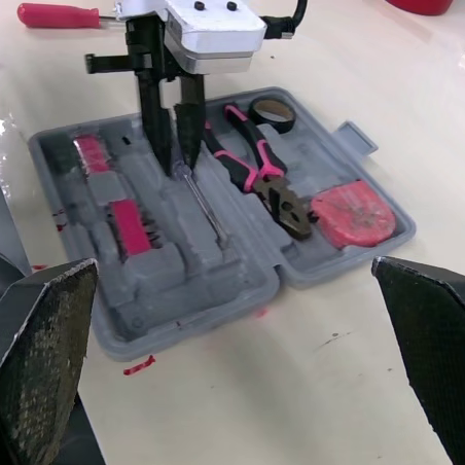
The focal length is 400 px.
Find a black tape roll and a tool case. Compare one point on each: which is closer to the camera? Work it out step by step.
Black tape roll: pixel (270, 110), depth ≈ 36.7 cm
Tool case: pixel (167, 293), depth ≈ 26.1 cm
Compare the depths: 26.1 < 36.7
Closer: tool case
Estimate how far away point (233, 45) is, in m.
0.210
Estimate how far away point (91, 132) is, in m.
0.329
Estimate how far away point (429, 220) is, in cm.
33.0
